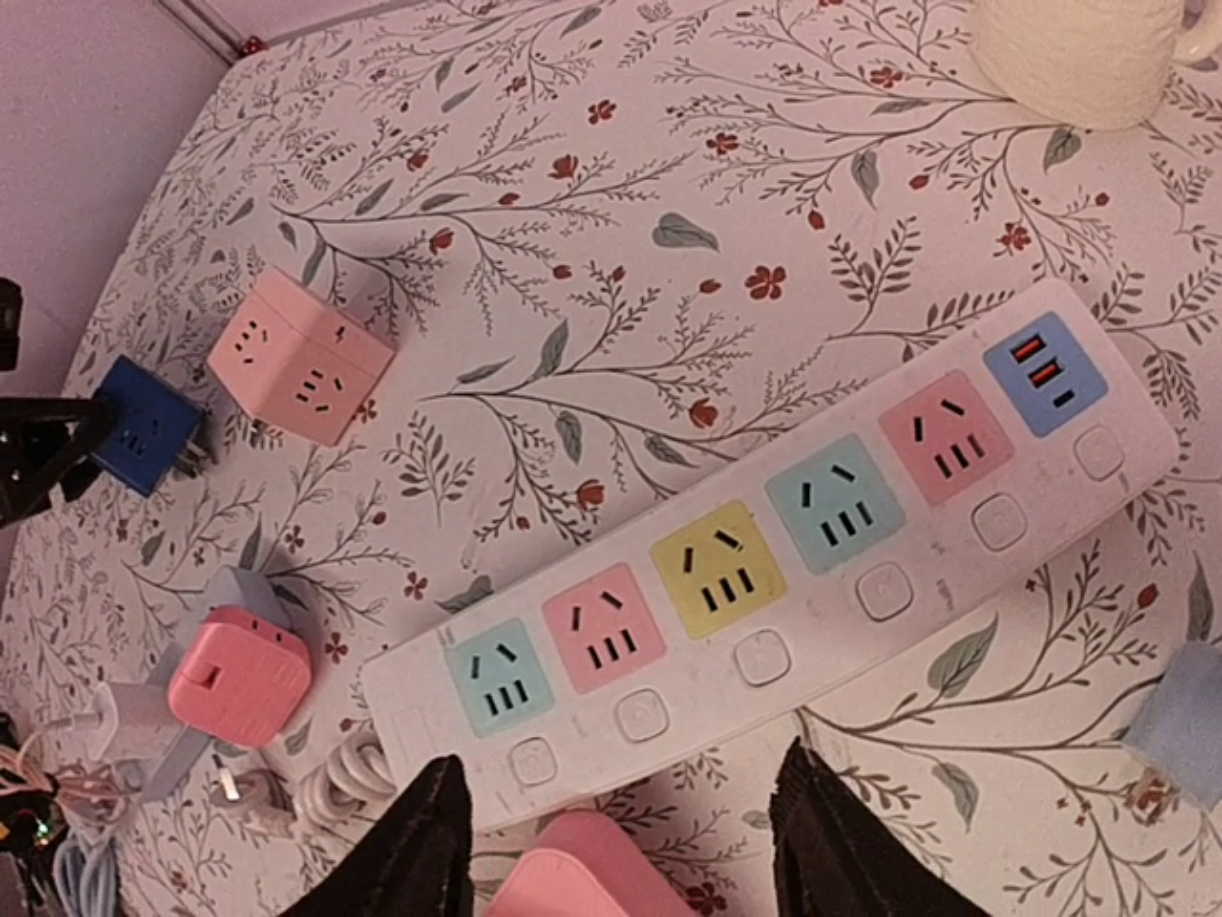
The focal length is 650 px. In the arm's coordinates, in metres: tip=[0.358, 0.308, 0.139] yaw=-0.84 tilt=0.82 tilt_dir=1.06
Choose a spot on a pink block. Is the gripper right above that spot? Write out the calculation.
Pink block: pixel (294, 362)
Where the gripper would land: (730, 725)
Error right in the image ≈ -0.172 m
Error up in the image ≈ 0.142 m
Image right, in the arm's axes = (cos(yaw), sin(yaw)) = (cos(-0.84), sin(-0.84)) = (0.667, -0.745)
Image up, in the arm's axes = (-sin(yaw), cos(yaw)) = (0.745, 0.667)
Move = error right × image right + error up × image up = -0.172 × (0.667, -0.745) + 0.142 × (0.745, 0.667) = (-0.009, 0.223) m
New position = tip + move = (0.358, 0.308) + (-0.009, 0.223) = (0.349, 0.531) m
Length of the move = √((-0.009)² + 0.223²) = 0.223 m
Lined up (within 0.02 m)? 0.223 ≥ 0.02, so no
